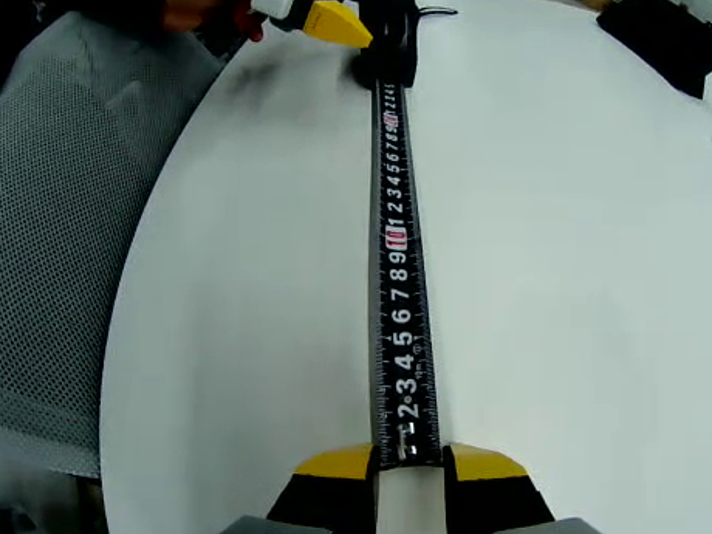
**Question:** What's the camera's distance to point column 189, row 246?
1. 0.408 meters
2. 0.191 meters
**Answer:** 2

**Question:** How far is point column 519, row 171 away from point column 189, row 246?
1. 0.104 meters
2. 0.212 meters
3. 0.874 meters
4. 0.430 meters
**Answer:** 2

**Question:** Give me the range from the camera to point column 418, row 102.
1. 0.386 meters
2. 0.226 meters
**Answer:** 2

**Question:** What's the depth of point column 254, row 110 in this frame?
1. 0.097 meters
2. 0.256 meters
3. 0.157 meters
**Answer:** 2

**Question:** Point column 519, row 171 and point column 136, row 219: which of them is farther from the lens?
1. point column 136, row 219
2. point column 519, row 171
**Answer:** 1

